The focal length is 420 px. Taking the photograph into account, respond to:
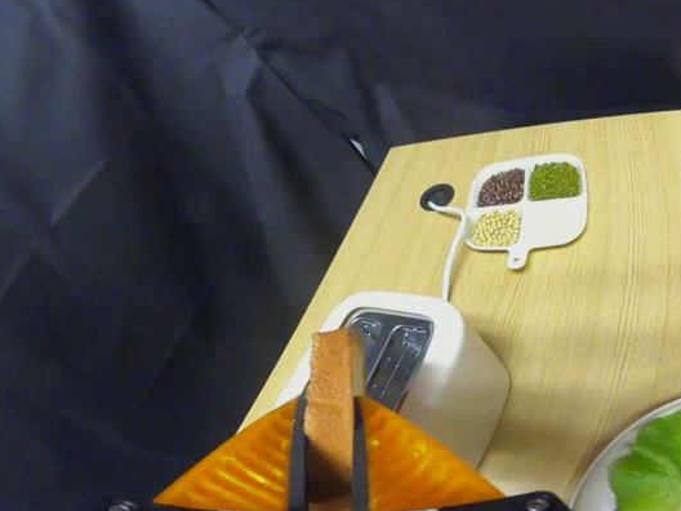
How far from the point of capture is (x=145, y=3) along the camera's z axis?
0.70 metres

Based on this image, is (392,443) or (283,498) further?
(392,443)

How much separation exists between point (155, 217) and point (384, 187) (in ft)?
1.49

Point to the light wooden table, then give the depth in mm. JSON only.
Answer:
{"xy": [654, 316], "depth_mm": 321}

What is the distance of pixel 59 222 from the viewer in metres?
0.66

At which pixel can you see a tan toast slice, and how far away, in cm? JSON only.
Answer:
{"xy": [332, 407], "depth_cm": 13.2}

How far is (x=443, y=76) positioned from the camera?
75.9 cm

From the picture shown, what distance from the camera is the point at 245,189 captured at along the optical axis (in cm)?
92.5

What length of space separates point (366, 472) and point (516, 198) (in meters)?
0.49

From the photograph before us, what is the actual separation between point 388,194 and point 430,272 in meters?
0.23

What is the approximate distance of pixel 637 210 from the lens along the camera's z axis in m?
0.40

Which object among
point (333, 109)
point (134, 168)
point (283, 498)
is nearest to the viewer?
point (283, 498)

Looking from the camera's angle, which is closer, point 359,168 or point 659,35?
point 659,35

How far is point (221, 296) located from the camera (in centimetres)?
88.7

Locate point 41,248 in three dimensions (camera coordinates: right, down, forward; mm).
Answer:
(-546, -5, 638)

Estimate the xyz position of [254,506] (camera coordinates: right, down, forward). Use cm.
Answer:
(-1.9, 6.7, 8.0)

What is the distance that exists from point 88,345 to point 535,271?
0.77 m

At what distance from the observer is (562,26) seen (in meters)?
0.50

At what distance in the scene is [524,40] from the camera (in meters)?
0.57

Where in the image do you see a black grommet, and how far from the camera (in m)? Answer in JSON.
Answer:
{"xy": [436, 196], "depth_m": 0.635}
